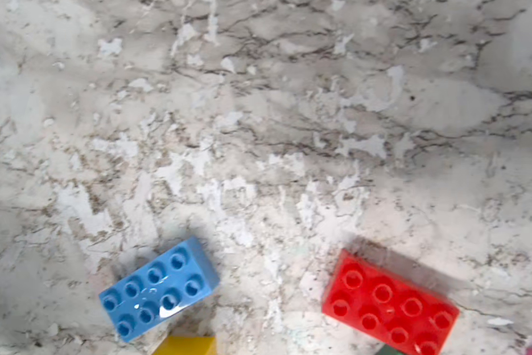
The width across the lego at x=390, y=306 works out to 33 mm.
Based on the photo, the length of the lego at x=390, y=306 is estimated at 65 mm.
